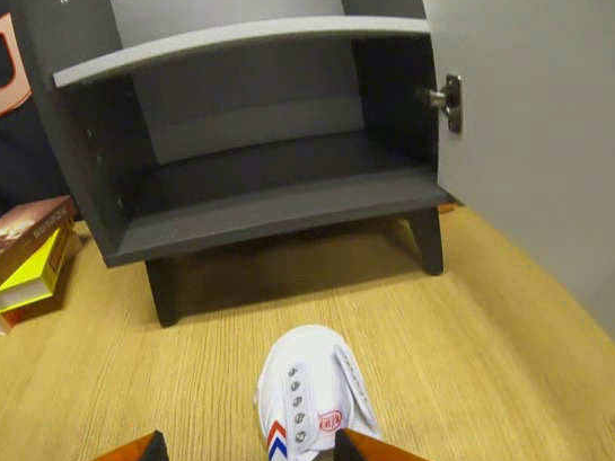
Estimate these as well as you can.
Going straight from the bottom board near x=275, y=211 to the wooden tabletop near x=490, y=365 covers 28.5 cm.
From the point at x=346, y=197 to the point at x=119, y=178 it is 26.0 cm.
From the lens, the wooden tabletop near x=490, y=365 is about 31.5 cm away.
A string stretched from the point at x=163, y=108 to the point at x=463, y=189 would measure 49.6 cm.
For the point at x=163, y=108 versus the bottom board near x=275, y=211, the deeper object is the point at x=163, y=108.
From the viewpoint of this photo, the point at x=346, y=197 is 40.0 cm away.
